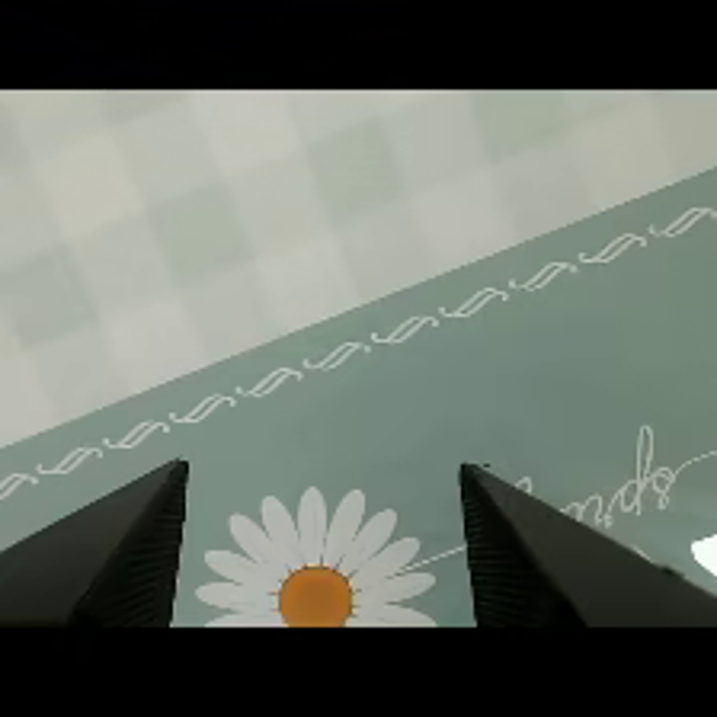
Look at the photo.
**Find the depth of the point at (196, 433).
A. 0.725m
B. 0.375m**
B. 0.375m

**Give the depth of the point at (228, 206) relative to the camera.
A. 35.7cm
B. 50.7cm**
A. 35.7cm

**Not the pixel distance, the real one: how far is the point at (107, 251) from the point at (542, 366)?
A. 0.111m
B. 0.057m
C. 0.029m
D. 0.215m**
D. 0.215m

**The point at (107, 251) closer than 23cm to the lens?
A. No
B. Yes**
A. No

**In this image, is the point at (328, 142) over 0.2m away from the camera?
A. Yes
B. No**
A. Yes

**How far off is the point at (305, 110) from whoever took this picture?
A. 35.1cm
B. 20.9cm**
A. 35.1cm

